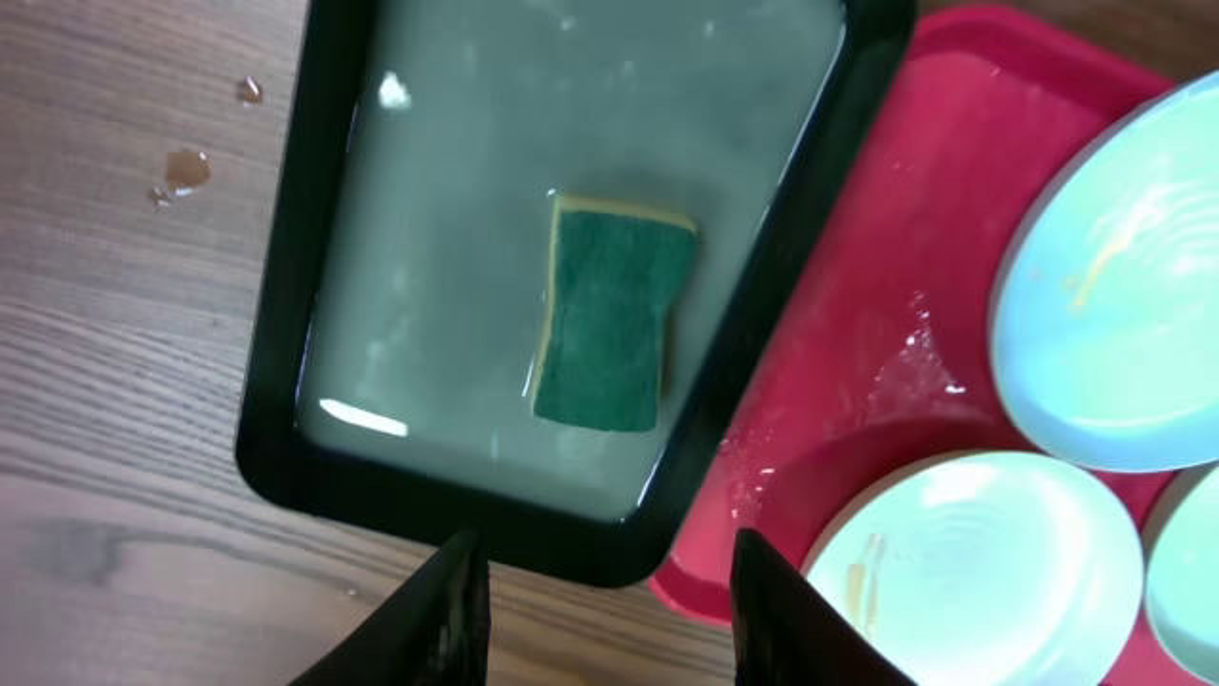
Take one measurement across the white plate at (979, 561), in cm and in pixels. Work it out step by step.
Real size: about 16.8 cm
Edge pixels: (810, 571), (1141, 566)
Size in pixels = sqrt((1141 - 810)^2 + (571 - 566)^2) = 331 px
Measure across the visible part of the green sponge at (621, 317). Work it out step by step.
Real size: about 4.6 cm
Edge pixels: (550, 307), (665, 324)
Size in pixels = sqrt((665 - 550)^2 + (324 - 307)^2) = 116 px
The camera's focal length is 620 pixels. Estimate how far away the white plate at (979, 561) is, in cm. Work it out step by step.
Distance = focal length * real size / size in pixels = 620 * 16.8 / 331 = 31.5 cm
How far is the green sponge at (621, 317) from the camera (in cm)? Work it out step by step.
Distance = focal length * real size / size in pixels = 620 * 4.6 / 116 = 24.6 cm
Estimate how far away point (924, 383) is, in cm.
29.1
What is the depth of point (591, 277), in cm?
23.7
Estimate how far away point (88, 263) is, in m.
0.258
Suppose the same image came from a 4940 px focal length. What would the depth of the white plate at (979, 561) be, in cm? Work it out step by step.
Distance = focal length * real size / size in pixels = 4940 * 16.8 / 331 = 250.7 cm
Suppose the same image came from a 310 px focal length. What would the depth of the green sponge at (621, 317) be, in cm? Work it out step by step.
Distance = focal length * real size / size in pixels = 310 * 4.6 / 116 = 12.3 cm
